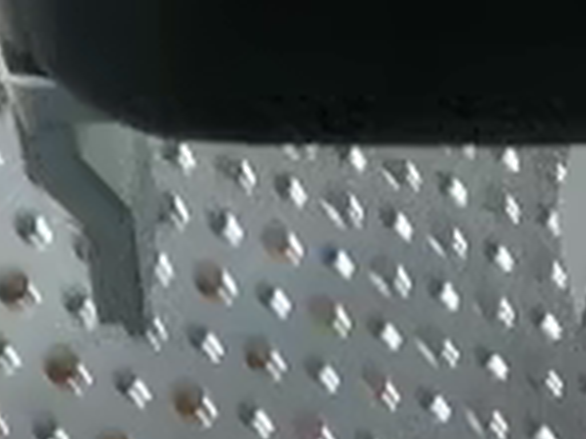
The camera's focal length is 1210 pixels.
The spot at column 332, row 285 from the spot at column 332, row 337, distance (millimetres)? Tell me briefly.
It's about 13 mm.
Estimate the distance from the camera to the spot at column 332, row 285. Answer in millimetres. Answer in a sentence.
The camera is 285 mm from the spot at column 332, row 285.
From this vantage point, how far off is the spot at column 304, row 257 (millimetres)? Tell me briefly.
Depth: 285 mm.
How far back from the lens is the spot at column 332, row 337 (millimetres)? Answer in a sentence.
The camera is 280 mm from the spot at column 332, row 337.
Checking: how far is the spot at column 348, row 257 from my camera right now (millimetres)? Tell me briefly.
That's 290 mm.
